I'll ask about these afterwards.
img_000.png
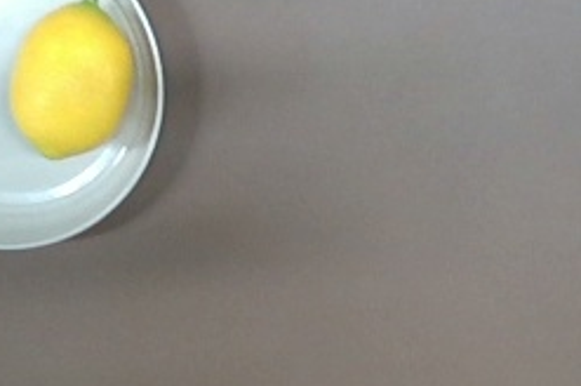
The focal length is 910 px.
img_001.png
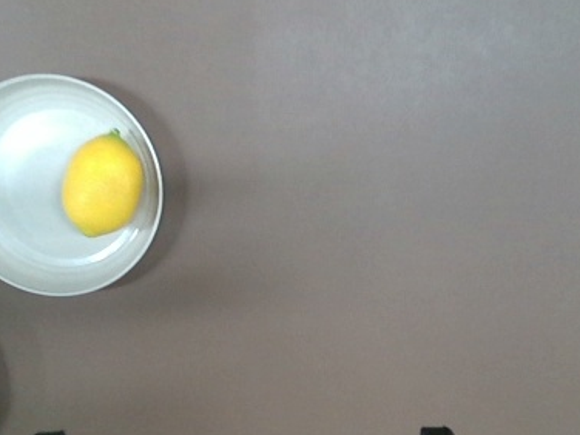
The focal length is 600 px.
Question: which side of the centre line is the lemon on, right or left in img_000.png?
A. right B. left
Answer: B.

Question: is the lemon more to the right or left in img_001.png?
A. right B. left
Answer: B.

